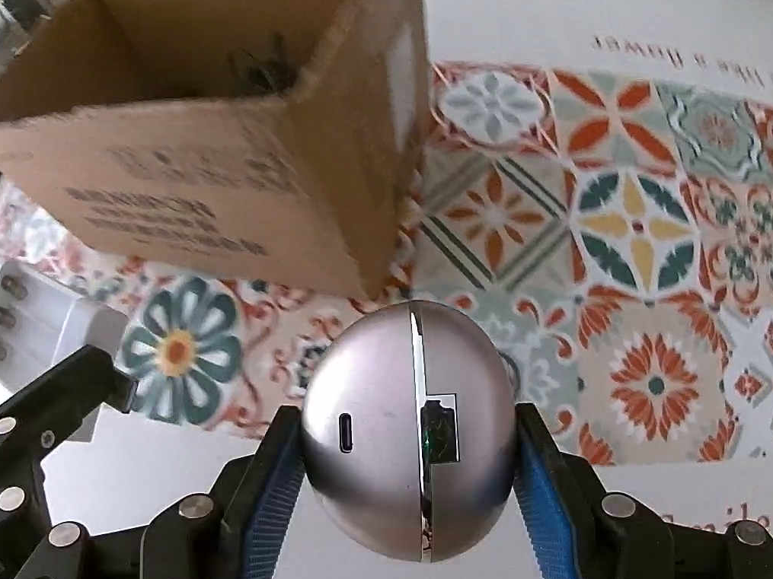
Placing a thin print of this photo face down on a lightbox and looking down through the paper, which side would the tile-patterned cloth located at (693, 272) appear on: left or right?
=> left
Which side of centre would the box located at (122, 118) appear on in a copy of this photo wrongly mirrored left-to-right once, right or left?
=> right
